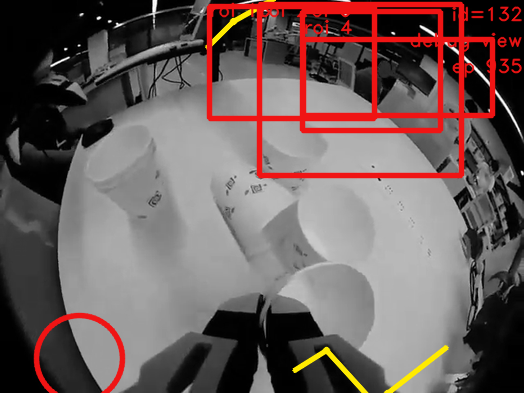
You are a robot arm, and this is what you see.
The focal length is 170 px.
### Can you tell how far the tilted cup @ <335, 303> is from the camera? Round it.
0.12 meters.

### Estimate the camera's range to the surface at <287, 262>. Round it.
0.18 meters.

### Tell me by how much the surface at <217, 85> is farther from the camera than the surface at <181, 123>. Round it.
0.12 meters.

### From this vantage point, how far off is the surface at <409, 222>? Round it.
0.26 meters.

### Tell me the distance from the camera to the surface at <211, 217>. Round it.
0.20 meters.

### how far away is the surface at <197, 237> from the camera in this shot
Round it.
0.18 meters.

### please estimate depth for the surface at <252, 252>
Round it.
0.17 meters.

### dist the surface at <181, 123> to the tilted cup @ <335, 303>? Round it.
0.37 meters.

